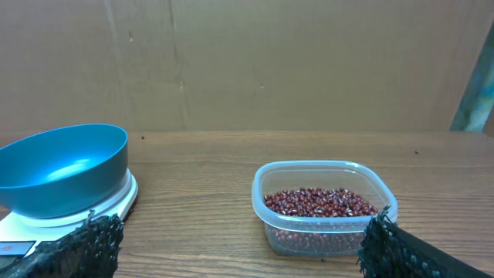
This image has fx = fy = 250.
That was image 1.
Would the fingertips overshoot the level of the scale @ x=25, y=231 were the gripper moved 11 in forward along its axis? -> yes
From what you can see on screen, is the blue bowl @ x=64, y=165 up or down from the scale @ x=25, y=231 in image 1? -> up
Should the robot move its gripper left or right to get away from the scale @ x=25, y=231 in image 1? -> right
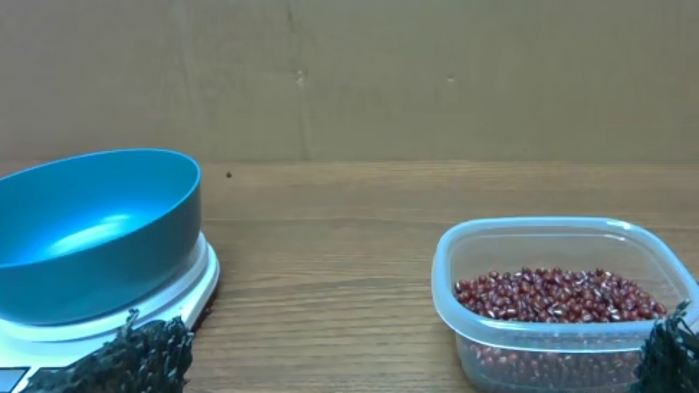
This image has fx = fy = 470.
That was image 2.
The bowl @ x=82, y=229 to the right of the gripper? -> no
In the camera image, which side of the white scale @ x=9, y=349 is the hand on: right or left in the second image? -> right
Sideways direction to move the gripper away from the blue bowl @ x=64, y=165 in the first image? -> right
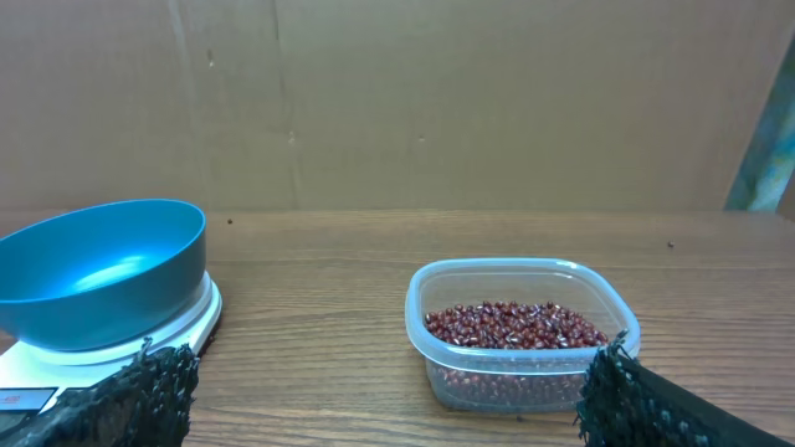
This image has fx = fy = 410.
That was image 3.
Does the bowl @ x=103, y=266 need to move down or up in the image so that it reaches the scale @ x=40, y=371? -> down
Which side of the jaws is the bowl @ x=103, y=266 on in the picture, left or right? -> left
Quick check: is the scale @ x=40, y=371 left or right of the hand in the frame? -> left
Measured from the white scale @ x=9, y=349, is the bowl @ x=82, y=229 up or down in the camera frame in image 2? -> up
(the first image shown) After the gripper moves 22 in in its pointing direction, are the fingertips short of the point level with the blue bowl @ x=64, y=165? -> no
